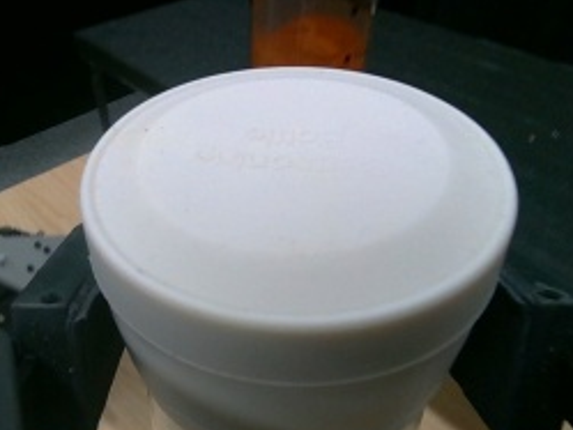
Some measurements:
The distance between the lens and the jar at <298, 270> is 2 in.
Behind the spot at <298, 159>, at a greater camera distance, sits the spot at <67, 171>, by 17 in.
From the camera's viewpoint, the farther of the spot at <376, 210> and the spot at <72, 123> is the spot at <72, 123>.
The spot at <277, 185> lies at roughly 3 in from the camera.
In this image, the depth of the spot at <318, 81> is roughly 3 in.
